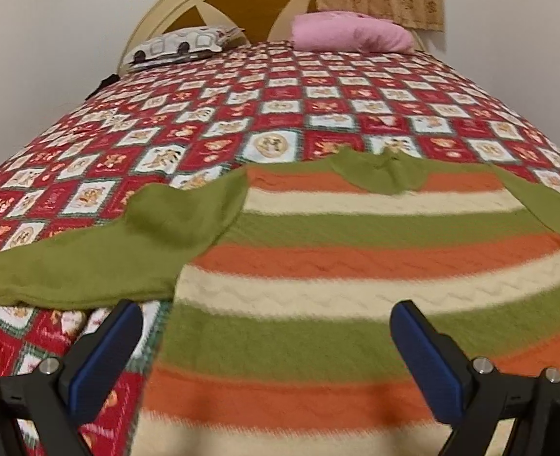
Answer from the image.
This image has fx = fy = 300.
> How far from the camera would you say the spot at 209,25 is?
1.390 meters.
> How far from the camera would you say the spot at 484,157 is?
0.376 meters.
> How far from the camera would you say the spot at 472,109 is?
0.533 meters.
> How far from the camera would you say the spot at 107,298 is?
0.229 meters.
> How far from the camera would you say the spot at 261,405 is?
0.155 meters.
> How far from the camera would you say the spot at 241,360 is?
0.179 meters.
